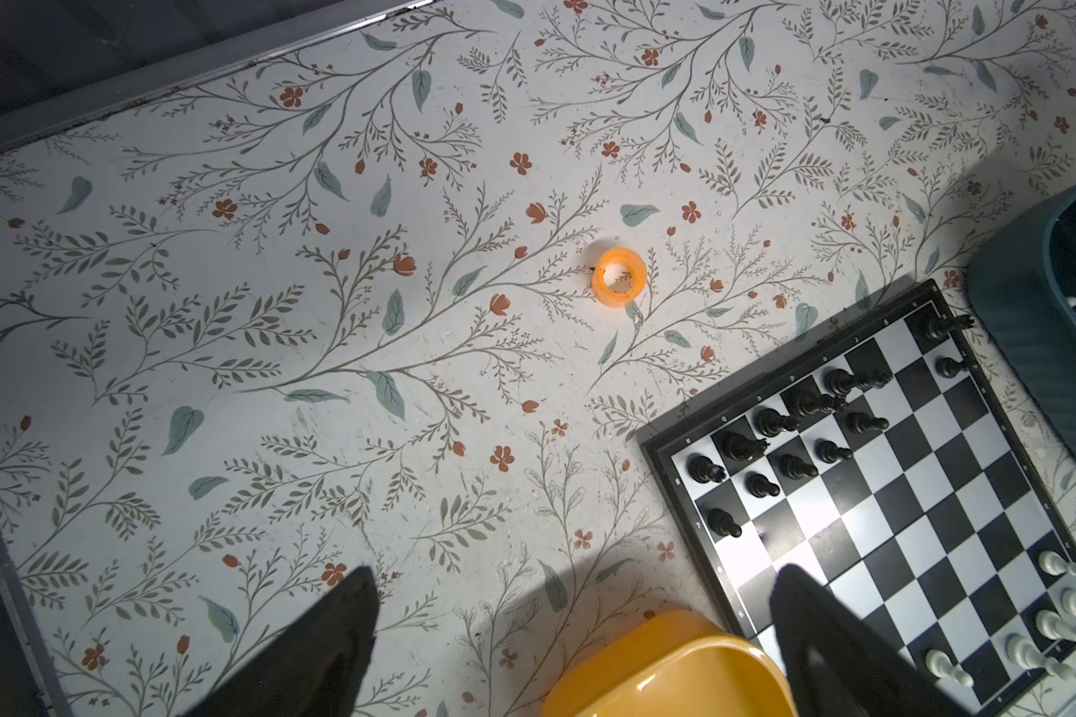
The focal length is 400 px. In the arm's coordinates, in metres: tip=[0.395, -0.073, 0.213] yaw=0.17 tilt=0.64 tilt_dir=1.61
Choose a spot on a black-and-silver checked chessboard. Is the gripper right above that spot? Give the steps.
Black-and-silver checked chessboard: at (922, 526)
Spot straight below the gripper: (544, 483)
Offset right in the image ~ 0.286 m
Offset up in the image ~ -0.036 m
Image right, in the arm's axes = (cos(yaw), sin(yaw)) = (cos(0.17), sin(0.17)) = (0.986, 0.169)
Image up, in the arm's axes = (-sin(yaw), cos(yaw)) = (-0.169, 0.986)
Move = offset right * image right + offset up * image up = 0.286 * (0.986, 0.169) + (-0.036) * (-0.169, 0.986) = (0.288, 0.013) m
New position = tip + move = (0.395, -0.073) + (0.288, 0.013) = (0.683, -0.060) m
Length of the move = sqrt(0.288**2 + 0.013**2) = 0.288 m
Lined up (within 0.02 m)? 0.288 >= 0.02, so no
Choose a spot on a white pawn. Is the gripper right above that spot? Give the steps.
White pawn: at (938, 663)
Spot straight below the gripper: (544, 483)
Offset right in the image ~ 0.281 m
Offset up in the image ~ -0.121 m
Image right, in the arm's axes = (cos(yaw), sin(yaw)) = (cos(0.17), sin(0.17)) = (0.986, 0.169)
Image up, in the arm's axes = (-sin(yaw), cos(yaw)) = (-0.169, 0.986)
Move = offset right * image right + offset up * image up = 0.281 * (0.986, 0.169) + (-0.121) * (-0.169, 0.986) = (0.298, -0.072) m
New position = tip + move = (0.395, -0.073) + (0.298, -0.072) = (0.693, -0.145) m
Length of the move = sqrt(0.298**2 + (-0.072)**2) = 0.307 m
Lined up (within 0.02 m)? 0.307 >= 0.02, so no
